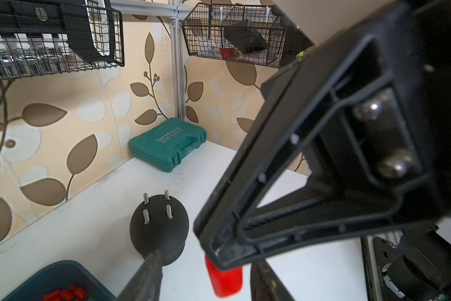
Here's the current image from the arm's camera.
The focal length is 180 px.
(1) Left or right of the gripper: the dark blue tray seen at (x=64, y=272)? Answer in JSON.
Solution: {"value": "left"}
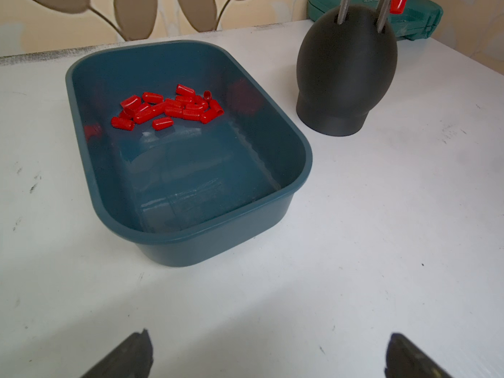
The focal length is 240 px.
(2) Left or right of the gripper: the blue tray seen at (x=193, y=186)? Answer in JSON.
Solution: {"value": "left"}
